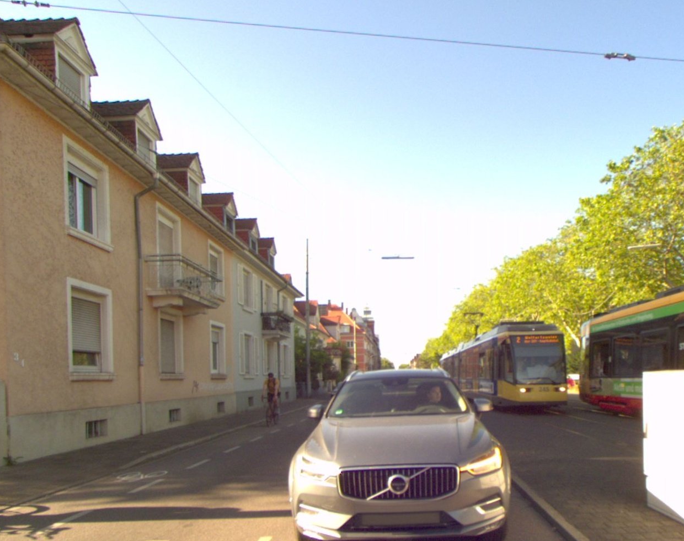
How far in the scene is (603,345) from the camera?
51.1ft

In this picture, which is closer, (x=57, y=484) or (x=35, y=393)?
(x=57, y=484)

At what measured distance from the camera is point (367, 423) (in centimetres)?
612

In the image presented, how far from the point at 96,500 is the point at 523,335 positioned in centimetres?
1479

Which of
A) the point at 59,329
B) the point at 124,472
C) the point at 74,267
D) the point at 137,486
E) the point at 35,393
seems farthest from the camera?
the point at 74,267

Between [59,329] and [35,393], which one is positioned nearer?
[35,393]

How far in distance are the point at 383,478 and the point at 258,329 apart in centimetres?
2337

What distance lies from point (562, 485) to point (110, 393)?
36.5 feet

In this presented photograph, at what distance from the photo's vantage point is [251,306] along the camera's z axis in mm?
25943

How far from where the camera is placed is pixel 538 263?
143ft

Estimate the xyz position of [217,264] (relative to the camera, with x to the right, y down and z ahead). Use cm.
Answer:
(-505, -7, 2199)

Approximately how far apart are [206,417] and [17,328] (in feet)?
30.6

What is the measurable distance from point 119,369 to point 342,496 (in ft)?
37.5

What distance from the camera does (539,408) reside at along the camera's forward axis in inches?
656

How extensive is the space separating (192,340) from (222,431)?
385cm

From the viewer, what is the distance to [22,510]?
22.9 ft

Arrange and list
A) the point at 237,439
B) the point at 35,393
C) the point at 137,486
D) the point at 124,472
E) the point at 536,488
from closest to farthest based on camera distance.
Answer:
1. the point at 536,488
2. the point at 137,486
3. the point at 124,472
4. the point at 35,393
5. the point at 237,439

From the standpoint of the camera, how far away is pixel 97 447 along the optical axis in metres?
12.0

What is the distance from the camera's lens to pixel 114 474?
944 cm

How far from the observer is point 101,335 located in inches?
518

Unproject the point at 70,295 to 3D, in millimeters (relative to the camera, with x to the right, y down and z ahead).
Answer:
(-6109, 689, 12288)

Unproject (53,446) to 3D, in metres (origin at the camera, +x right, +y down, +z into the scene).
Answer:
(-5.96, 3.69, 10.56)

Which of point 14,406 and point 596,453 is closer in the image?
point 596,453
